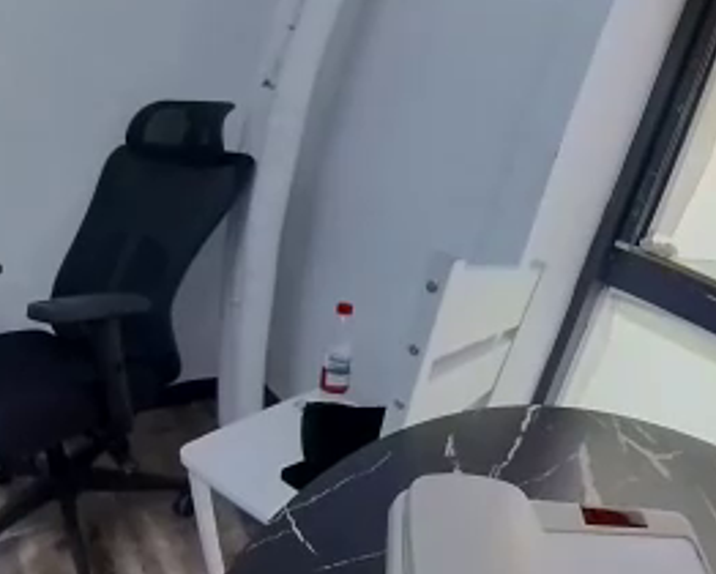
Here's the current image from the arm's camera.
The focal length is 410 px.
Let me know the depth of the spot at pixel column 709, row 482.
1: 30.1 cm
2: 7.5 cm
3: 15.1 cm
1

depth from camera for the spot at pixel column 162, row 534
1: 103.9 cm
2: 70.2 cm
1

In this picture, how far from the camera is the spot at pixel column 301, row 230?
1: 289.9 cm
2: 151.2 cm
2

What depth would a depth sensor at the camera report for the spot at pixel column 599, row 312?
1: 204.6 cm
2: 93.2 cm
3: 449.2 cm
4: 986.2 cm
2

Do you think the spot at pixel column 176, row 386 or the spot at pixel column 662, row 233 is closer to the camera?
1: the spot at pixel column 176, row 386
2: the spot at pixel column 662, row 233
2

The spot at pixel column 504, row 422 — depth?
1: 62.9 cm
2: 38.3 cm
2

